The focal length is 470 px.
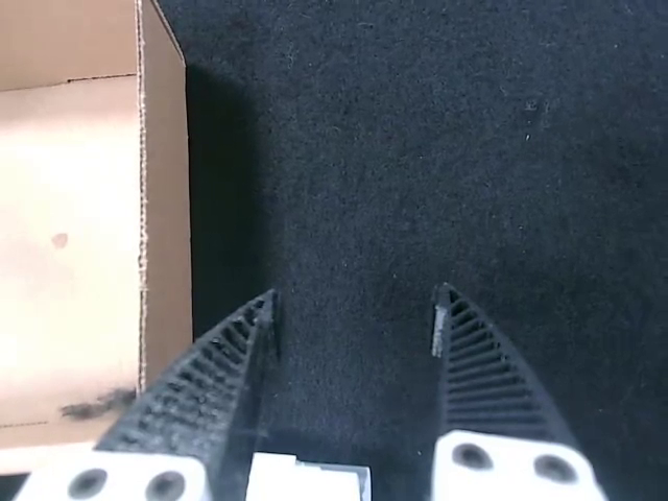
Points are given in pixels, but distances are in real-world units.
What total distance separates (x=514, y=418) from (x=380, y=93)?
14.4 cm

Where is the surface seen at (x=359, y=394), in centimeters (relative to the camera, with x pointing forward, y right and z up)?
(16.8, 1.1, -5.3)

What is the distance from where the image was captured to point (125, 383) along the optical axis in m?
0.18

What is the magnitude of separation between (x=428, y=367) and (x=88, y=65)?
0.18m

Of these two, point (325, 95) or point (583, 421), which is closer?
point (583, 421)

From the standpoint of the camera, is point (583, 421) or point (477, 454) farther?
point (583, 421)

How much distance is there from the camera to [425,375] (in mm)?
169

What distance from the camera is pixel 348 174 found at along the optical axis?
18.8cm

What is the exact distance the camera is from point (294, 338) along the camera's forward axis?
174mm

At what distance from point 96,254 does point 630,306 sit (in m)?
0.20

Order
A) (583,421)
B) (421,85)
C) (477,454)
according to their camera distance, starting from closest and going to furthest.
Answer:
(477,454) → (583,421) → (421,85)

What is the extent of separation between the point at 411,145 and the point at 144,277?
0.11m

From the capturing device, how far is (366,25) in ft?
0.67

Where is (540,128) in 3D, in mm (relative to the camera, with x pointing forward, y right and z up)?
(188, 84, 46)

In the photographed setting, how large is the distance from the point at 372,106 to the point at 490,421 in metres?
0.14

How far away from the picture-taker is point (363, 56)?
0.658ft

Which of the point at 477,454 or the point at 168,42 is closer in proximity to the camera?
the point at 477,454

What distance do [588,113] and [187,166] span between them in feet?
0.53

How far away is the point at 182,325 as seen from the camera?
17.2cm

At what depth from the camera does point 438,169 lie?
0.611ft

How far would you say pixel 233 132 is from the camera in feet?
0.64

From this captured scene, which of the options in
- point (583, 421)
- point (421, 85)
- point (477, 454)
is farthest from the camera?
point (421, 85)

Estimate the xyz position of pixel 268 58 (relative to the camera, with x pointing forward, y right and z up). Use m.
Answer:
(0.203, -0.025, 0.080)
